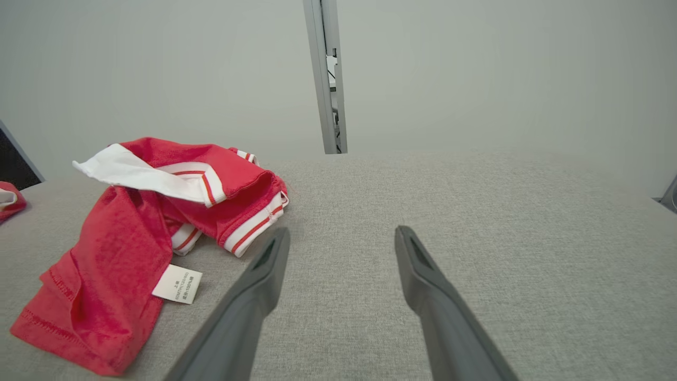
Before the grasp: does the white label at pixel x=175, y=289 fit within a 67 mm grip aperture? yep
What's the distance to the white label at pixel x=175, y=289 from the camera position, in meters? Its depth is about 0.201 m.
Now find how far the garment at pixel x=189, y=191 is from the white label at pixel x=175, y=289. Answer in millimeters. That's roughly 78 mm.
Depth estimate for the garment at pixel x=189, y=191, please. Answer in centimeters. About 21.4 cm from the camera.
